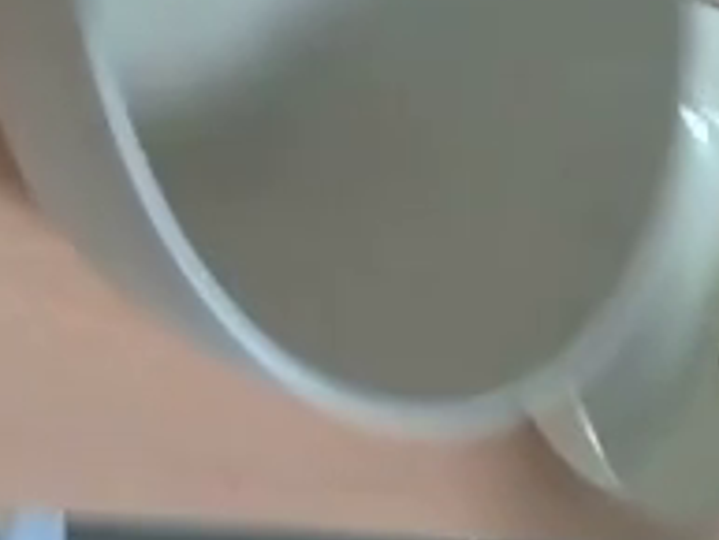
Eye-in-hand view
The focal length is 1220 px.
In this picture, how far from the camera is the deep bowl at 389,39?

The deep bowl at 389,39 is at a depth of 24.8 cm.

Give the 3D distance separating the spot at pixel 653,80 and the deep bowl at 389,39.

A string stretched from the spot at pixel 653,80 to the deep bowl at 389,39 would measure 5.1 cm.

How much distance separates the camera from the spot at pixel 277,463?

The spot at pixel 277,463 is at a depth of 24.3 cm.

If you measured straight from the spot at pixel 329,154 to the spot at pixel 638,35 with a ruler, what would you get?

The spot at pixel 638,35 lies at a distance from the spot at pixel 329,154 of about 6.0 cm.

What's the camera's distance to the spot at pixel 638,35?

Measured from the camera, the spot at pixel 638,35 is 23.6 cm away.

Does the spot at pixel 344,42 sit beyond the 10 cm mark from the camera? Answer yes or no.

yes

